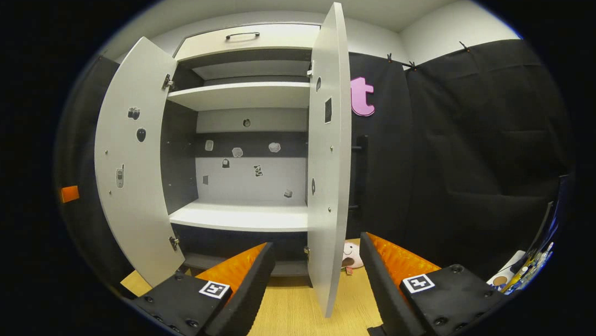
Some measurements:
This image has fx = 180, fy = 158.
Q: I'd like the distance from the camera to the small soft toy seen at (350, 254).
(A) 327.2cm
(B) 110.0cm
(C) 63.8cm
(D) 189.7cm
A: C
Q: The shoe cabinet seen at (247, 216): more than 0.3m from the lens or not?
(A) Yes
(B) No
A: A
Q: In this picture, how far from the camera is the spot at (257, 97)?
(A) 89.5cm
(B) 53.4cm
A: B
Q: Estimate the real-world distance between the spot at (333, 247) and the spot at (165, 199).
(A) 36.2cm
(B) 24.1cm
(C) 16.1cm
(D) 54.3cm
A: D
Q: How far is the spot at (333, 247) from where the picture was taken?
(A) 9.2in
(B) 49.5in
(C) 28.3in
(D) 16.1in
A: A
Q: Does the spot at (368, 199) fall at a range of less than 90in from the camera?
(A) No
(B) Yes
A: B
